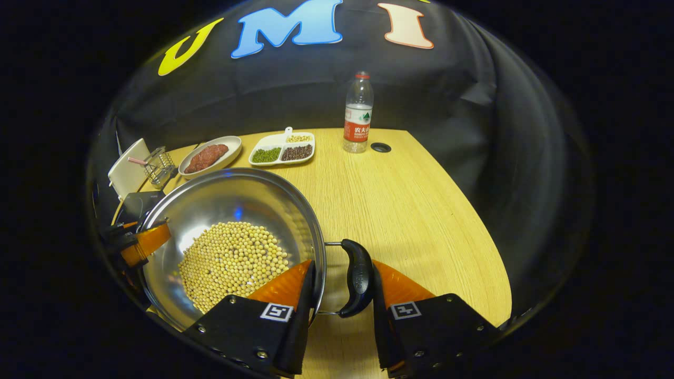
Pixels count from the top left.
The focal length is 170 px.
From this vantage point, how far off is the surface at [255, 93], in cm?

About 40.2 cm.

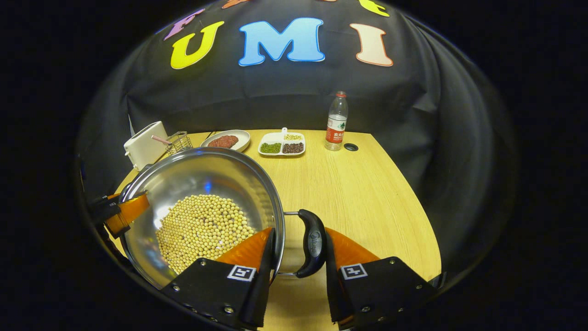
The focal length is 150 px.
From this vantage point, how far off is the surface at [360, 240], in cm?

About 23.3 cm.

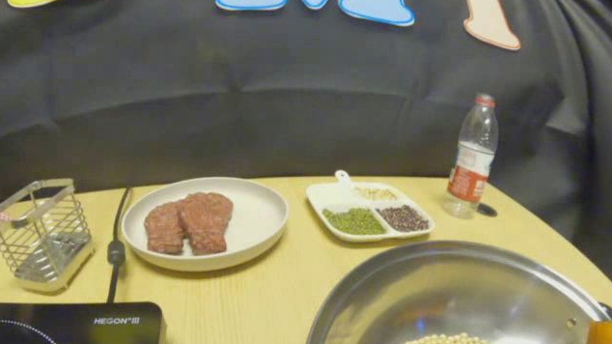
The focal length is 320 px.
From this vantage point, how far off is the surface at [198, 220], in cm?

About 37.2 cm.

